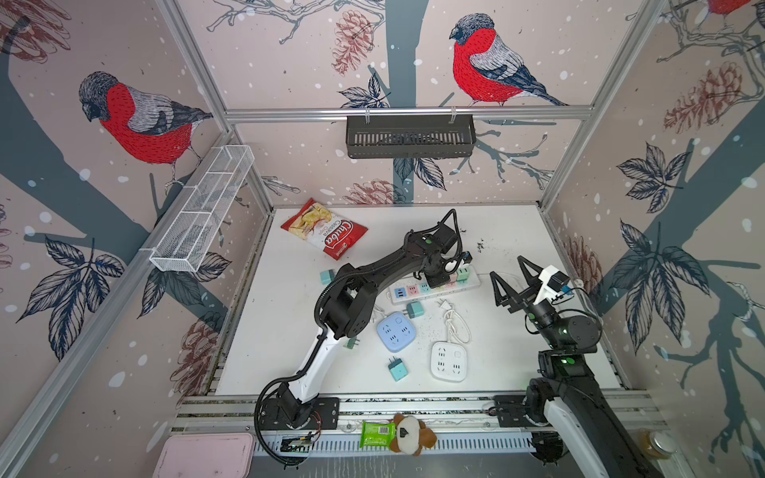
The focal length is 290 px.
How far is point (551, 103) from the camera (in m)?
0.95
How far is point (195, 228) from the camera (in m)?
0.75
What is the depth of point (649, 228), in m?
0.73
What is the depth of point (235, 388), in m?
0.80
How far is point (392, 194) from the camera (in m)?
1.24
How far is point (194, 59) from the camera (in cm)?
80.4
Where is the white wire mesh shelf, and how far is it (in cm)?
(183, 249), 70.6 cm
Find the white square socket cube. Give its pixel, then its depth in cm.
(449, 359), 81.0 cm
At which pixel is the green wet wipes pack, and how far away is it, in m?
(374, 435), 0.705 m
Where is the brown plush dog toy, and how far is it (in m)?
(412, 435), 0.689 m
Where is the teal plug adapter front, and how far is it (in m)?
(399, 371), 0.798 m
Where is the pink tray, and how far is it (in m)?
(184, 455), 0.673 m
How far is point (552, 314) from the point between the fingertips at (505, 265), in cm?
14.3
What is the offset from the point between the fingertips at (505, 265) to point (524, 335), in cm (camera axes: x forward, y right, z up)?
-0.2, 4.5, -17.0
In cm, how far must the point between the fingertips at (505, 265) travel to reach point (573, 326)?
19.3
